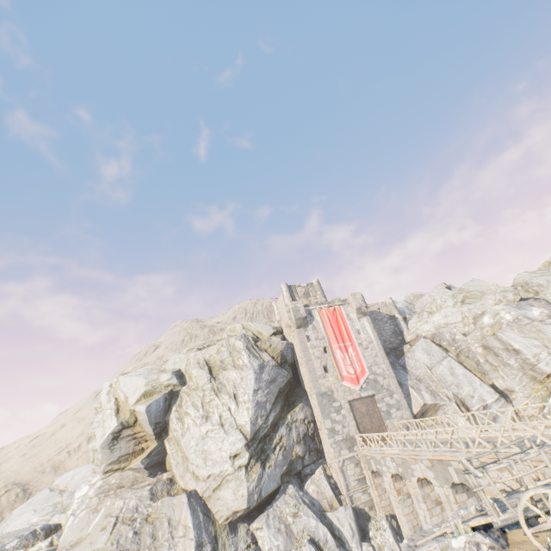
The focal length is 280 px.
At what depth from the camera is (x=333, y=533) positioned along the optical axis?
20.1 meters

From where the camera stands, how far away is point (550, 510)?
19.1 ft

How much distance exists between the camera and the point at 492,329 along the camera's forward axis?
96.3 ft

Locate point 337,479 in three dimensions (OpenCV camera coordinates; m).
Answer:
(5.24, 17.41, 23.45)

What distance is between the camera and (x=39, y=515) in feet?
78.9

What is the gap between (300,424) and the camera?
25531mm

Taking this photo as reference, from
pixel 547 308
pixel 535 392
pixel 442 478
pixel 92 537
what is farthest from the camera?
pixel 547 308

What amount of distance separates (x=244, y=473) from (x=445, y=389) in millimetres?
21089

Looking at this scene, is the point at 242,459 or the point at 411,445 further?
the point at 242,459

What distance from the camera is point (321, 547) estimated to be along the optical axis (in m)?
18.8

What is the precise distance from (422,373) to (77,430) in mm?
59071

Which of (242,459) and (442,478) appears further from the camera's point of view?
(242,459)

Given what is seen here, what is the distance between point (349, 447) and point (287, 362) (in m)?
9.15

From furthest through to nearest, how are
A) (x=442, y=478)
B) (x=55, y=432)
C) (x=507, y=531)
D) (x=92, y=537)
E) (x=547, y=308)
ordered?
(x=55, y=432), (x=547, y=308), (x=92, y=537), (x=442, y=478), (x=507, y=531)

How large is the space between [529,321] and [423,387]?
39.4ft

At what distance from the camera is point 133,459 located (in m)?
24.5

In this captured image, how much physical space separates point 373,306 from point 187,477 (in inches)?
1075

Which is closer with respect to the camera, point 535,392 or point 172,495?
point 172,495

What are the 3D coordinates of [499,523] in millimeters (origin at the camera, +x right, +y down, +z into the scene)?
(4961, 5475, 6094)

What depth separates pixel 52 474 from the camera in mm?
38125

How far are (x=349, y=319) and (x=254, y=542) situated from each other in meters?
20.5

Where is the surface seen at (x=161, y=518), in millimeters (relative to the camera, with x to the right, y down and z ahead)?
(-8158, 17394, 19703)

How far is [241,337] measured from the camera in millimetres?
28891
